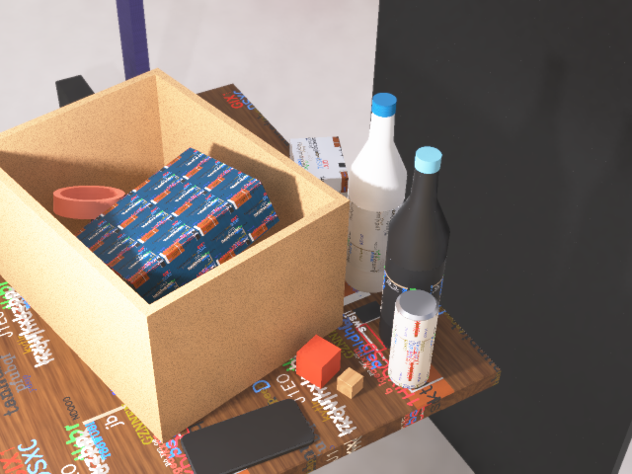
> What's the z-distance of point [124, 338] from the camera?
1.115 m
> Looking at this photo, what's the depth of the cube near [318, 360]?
1.231 m
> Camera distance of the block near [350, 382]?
1.228 m
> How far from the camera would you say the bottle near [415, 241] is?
1.174 m
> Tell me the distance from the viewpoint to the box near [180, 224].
1.176 m
